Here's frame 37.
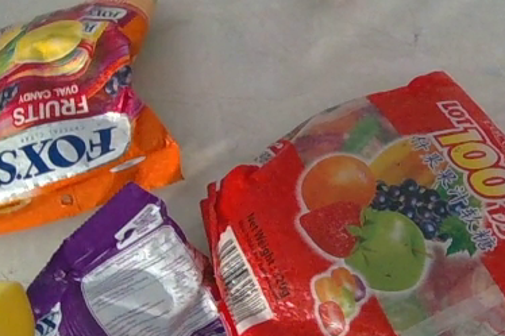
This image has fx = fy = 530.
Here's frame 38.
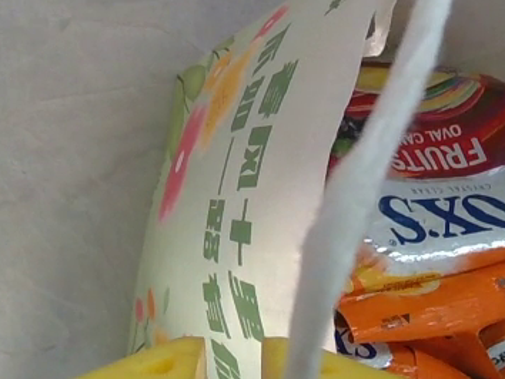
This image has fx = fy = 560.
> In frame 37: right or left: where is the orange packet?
Left.
